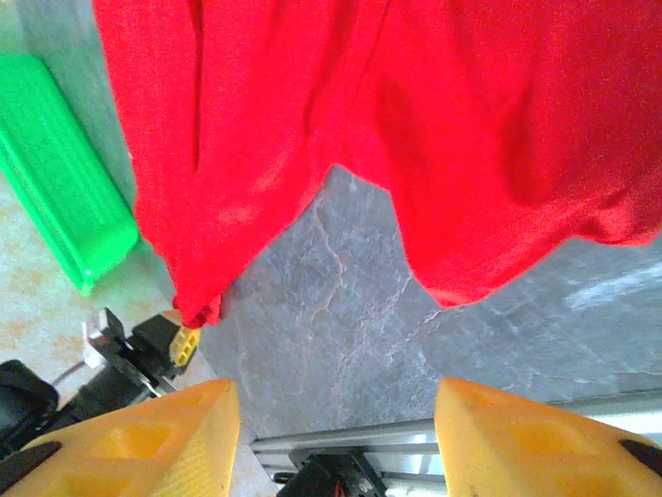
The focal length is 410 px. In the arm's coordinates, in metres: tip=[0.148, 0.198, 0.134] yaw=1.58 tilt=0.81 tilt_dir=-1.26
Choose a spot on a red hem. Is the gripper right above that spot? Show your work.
Red hem: pixel (333, 170)
Where the gripper would land: (550, 201)
Error right in the picture: about -0.122 m
Error up in the picture: about -0.032 m (measured parallel to the ground, though from here the point appears above the landing spot)
Picture right, in the arm's axes = (cos(yaw), sin(yaw)) = (cos(1.58), sin(1.58)) = (-0.009, 1.000)
Picture up, in the arm's axes = (-sin(yaw), cos(yaw)) = (-1.000, -0.009)
Move = error right * picture right + error up * picture up = -0.122 * (-0.009, 1.000) + (-0.032) * (-1.000, -0.009) = (0.033, -0.122) m
New position = tip + move = (0.148, 0.198) + (0.033, -0.122) = (0.181, 0.076) m
Length of the move = sqrt(0.033^2 + (-0.122)^2) = 0.126 m
Lined up (within 0.02 m)? 0.126 >= 0.02, so no
